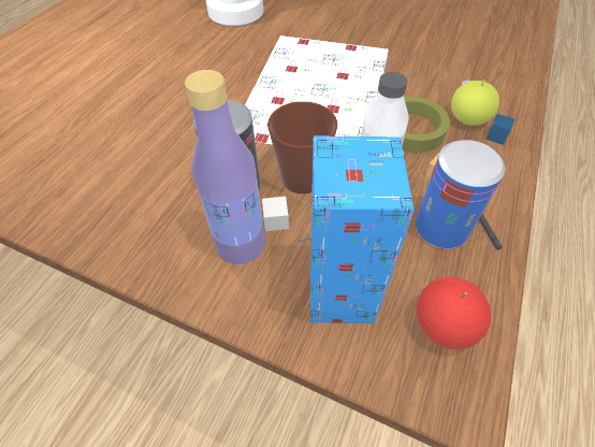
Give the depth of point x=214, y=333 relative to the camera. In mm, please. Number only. 436
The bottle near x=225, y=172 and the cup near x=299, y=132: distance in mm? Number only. 202
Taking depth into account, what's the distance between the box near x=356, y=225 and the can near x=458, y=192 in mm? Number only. 171
